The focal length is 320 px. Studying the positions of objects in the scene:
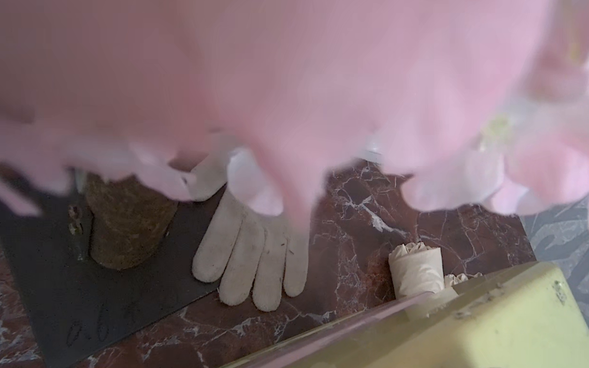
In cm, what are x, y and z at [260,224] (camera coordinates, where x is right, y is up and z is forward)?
(-3.4, -4.2, 34.8)

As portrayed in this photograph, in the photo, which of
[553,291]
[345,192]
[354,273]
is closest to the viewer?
[553,291]

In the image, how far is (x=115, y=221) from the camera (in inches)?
8.08

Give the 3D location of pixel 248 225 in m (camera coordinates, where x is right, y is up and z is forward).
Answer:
(-0.046, -0.042, 0.339)

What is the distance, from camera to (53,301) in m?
0.244

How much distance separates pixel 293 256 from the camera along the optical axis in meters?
0.348

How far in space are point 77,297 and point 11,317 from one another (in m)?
0.036

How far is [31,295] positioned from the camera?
0.241 m

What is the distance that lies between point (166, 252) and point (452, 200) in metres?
0.275

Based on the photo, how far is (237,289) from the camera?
304mm

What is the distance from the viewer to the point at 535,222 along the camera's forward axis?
2.301 ft

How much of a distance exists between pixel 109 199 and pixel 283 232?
19.8cm

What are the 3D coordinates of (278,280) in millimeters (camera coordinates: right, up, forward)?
(-16, -93, 327)

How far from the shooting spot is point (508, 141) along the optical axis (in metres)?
0.057

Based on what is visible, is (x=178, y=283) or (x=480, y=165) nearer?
(x=480, y=165)

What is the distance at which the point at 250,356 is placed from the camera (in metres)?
0.285

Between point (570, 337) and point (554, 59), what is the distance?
146 mm

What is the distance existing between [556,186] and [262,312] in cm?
29.0

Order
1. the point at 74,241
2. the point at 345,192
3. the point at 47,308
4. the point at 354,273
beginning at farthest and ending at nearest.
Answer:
the point at 345,192
the point at 354,273
the point at 74,241
the point at 47,308

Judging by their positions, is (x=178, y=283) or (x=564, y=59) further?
(x=178, y=283)

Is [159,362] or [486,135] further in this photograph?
[159,362]

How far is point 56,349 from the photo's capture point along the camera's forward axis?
0.232m

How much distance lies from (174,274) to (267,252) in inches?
3.56
